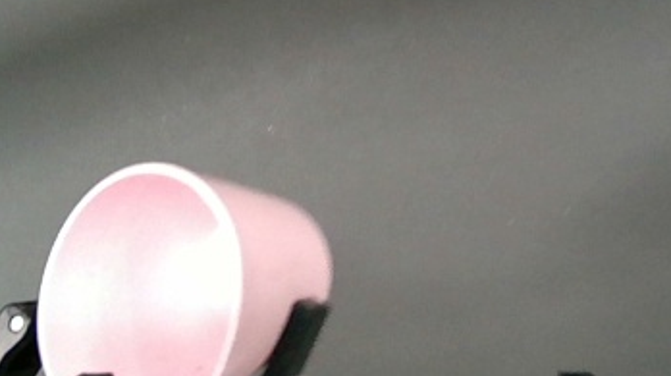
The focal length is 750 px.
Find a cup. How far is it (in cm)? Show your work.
Position in the image: (178, 299)
Edges: (80, 201), (252, 372)
Size in pixels = sqrt((252 - 80)^2 + (372 - 201)^2) = 243 px
True size ≈ 7.8 cm
Depth = focal length * true size / size in pixels = 750 * 7.8 / 243 = 24.1 cm
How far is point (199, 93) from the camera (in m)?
0.639
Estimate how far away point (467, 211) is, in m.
0.576
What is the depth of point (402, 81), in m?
0.581
